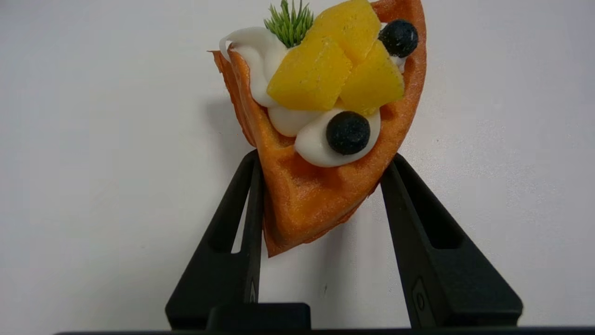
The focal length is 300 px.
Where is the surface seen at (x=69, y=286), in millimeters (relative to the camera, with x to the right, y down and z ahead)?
(-112, 56, 143)

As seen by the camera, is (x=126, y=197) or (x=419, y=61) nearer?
(x=419, y=61)

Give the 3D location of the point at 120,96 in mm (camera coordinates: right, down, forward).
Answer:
(-99, -41, 162)

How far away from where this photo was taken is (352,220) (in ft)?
0.493

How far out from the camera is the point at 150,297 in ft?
0.468

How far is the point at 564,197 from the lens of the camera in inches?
6.05

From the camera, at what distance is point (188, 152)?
15.6 centimetres

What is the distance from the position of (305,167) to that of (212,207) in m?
0.063

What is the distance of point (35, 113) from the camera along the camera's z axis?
159 millimetres

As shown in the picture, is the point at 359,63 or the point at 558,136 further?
the point at 558,136

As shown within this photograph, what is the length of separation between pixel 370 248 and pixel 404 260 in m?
0.049

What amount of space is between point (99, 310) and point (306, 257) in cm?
10.2

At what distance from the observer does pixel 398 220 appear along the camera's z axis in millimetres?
106

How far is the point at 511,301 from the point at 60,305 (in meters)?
0.183

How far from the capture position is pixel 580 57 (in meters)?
0.169

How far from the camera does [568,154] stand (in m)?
0.158
